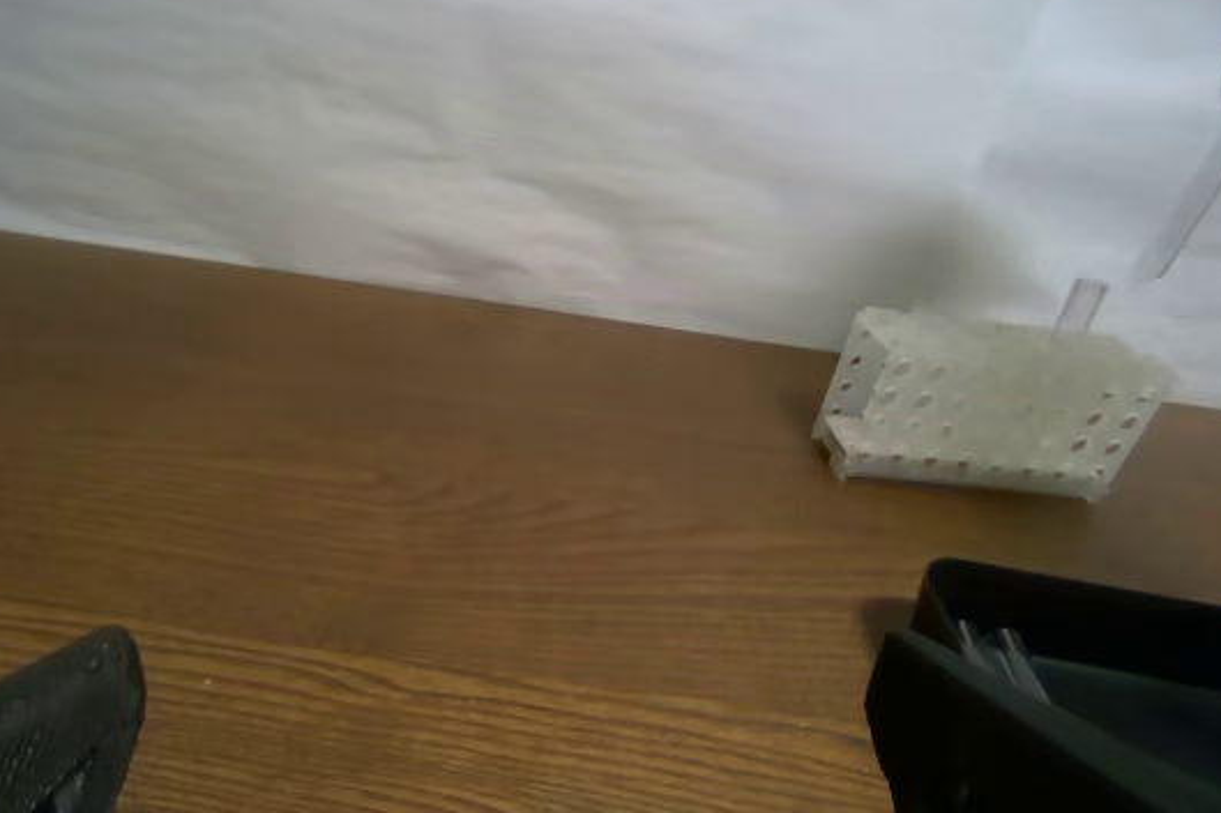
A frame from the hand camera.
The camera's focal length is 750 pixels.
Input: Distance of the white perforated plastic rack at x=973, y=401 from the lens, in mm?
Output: 437 mm
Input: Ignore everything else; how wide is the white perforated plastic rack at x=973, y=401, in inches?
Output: 3.9 in
